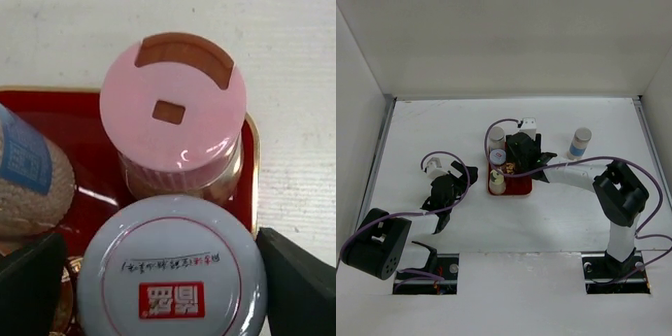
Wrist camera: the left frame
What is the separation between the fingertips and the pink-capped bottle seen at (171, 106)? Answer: 5.0cm
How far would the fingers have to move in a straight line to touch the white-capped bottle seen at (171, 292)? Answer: 2.9cm
